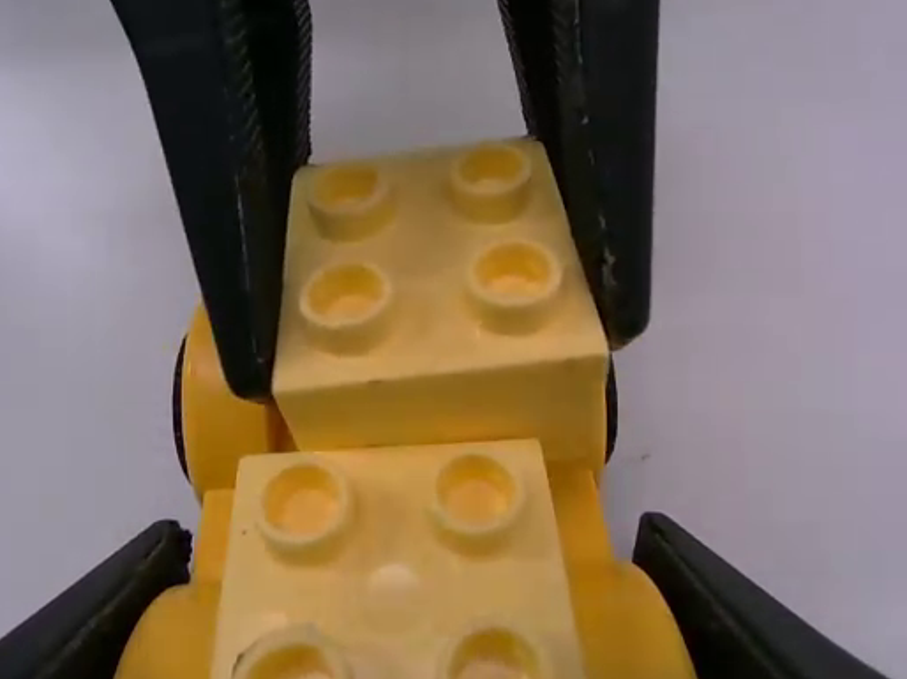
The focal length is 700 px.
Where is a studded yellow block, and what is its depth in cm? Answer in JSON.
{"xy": [396, 586], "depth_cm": 6.1}
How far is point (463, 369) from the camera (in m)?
0.069
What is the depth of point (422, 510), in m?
0.066
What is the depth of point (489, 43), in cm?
20.7
